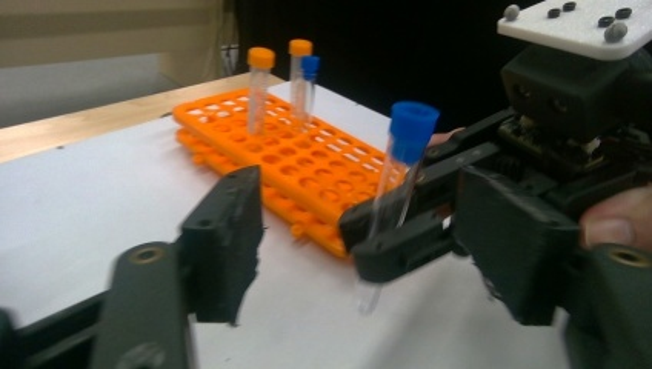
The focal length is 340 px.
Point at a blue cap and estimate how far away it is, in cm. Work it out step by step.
Location: (415, 116)
Edges: (402, 162), (417, 103)
Size in pixels = sqrt((417 - 402)^2 + (162 - 103)^2) = 61 px
True size ≈ 2.2 cm
Distance from the camera = focal length * true size / size in pixels = 340 * 2.2 / 61 = 12.3 cm
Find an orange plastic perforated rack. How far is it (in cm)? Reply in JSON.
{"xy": [320, 165], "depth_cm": 31.1}
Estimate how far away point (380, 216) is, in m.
0.14
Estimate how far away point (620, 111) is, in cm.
12.7
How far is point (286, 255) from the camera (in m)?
0.28
